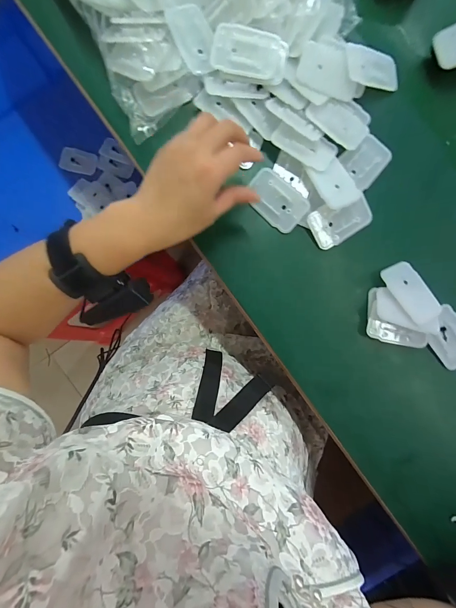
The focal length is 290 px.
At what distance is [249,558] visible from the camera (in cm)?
17.3

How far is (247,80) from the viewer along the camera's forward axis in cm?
31.4

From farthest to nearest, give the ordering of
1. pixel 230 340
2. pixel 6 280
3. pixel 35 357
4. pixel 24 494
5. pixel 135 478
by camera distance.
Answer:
pixel 35 357 → pixel 230 340 → pixel 6 280 → pixel 135 478 → pixel 24 494

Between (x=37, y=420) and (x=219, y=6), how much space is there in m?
0.42

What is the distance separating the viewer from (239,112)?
32.3cm

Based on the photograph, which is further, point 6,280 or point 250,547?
point 6,280

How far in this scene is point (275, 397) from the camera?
1.302 ft

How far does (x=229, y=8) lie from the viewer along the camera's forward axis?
1.005 feet

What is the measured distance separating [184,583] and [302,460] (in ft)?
0.88

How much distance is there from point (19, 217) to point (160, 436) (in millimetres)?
579

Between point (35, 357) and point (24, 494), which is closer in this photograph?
point (24, 494)

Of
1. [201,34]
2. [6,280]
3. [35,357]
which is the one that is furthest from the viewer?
[35,357]

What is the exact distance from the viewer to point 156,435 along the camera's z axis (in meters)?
0.21

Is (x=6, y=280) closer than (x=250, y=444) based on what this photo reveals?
Yes

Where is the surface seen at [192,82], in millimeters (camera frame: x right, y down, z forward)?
(-39, -245, 326)

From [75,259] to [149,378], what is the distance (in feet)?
0.65

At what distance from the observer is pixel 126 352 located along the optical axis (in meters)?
0.44

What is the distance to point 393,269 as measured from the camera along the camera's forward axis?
0.33 m

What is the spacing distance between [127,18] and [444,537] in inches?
26.05

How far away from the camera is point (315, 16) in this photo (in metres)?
0.30

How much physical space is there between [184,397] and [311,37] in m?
0.41

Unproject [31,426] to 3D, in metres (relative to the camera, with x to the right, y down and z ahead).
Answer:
(-0.127, 0.079, 0.190)

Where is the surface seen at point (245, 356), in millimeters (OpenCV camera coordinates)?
(27, 82, 459)
